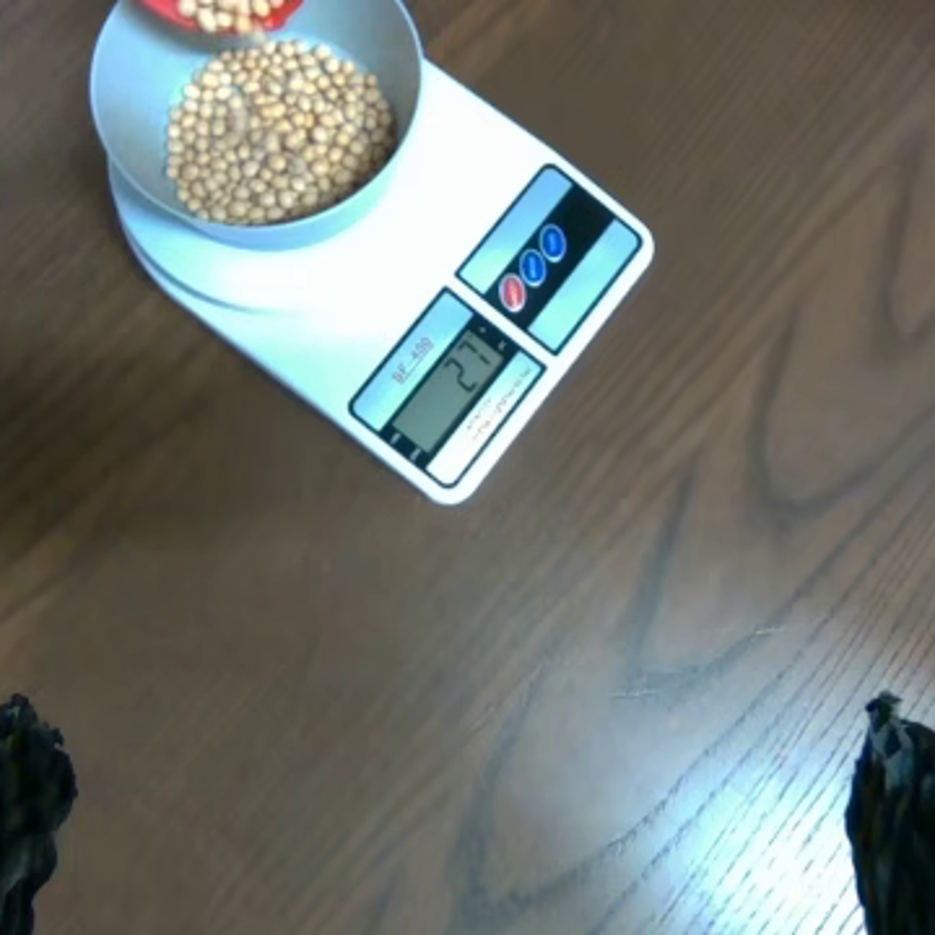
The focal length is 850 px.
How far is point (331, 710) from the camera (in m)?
0.348
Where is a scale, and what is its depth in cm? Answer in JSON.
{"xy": [422, 320], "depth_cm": 35.4}
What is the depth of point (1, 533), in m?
0.355
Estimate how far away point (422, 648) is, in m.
0.353
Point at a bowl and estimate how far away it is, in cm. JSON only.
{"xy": [151, 55], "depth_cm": 32.3}
